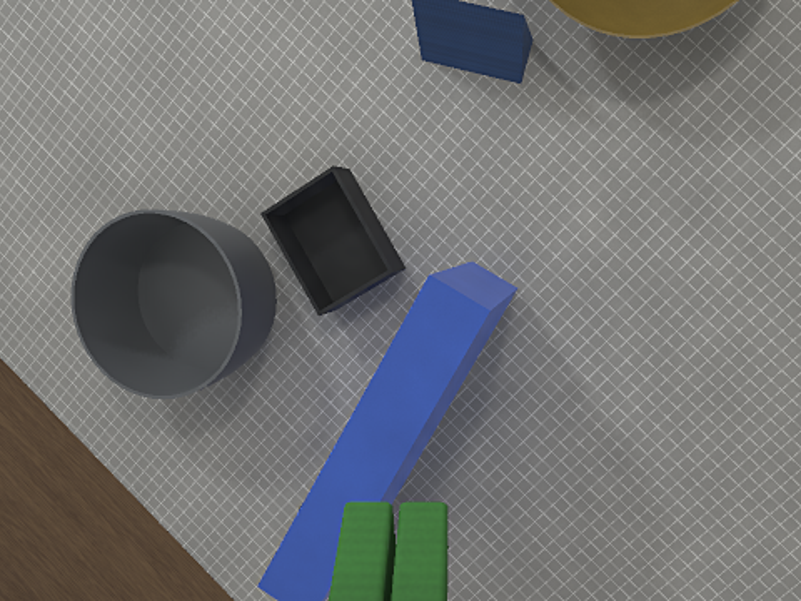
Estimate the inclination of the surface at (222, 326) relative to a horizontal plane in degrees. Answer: 0
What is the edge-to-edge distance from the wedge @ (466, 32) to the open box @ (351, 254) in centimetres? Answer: 8.7
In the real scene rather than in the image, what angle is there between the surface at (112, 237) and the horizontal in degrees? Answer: 88
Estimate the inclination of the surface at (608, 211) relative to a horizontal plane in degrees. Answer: 0
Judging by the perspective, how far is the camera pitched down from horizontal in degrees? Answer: 72
